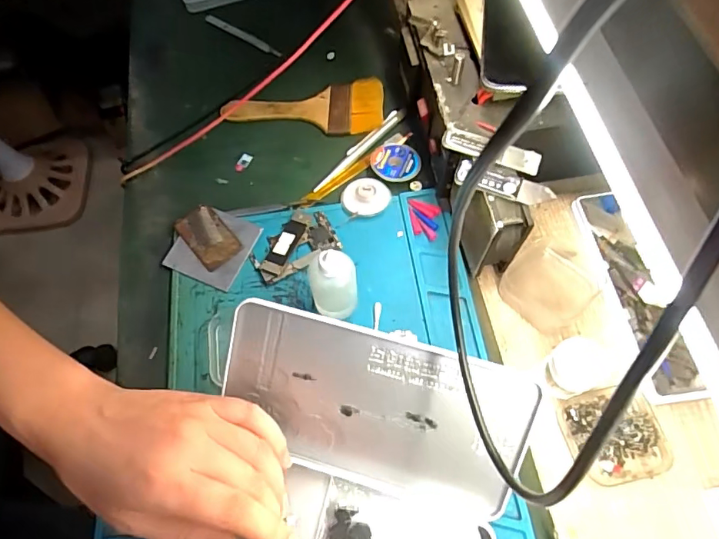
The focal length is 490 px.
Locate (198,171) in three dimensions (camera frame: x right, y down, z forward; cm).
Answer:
(-15.7, -9.5, 47.2)

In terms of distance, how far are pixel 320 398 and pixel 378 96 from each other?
316 mm

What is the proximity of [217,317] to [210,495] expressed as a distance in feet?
0.553

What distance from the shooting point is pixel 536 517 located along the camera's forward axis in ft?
1.084

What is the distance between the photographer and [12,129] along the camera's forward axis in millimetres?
1432

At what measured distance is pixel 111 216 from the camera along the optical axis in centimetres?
133.6

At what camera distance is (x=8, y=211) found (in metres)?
1.311

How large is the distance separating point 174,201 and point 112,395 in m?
0.214

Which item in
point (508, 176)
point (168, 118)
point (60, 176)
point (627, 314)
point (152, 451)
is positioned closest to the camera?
point (152, 451)

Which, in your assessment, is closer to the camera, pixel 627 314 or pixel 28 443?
pixel 28 443

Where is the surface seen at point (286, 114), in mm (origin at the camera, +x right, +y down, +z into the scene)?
(-75, -157, 497)

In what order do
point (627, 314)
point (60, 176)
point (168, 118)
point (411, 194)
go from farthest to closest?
point (60, 176) → point (168, 118) → point (411, 194) → point (627, 314)

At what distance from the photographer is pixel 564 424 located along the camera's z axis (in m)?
0.357

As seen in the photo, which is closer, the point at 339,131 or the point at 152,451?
the point at 152,451

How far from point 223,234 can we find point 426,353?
8.78 inches

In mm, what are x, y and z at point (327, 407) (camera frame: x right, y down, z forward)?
(-22, 91, 322)

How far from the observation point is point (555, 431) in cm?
35.4

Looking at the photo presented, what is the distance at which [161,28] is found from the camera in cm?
56.9

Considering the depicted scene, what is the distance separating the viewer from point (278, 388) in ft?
1.065

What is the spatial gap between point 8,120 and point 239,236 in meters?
1.418

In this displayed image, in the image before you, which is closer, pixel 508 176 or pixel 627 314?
pixel 508 176

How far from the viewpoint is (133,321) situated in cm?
40.4

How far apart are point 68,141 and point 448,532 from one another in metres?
1.589
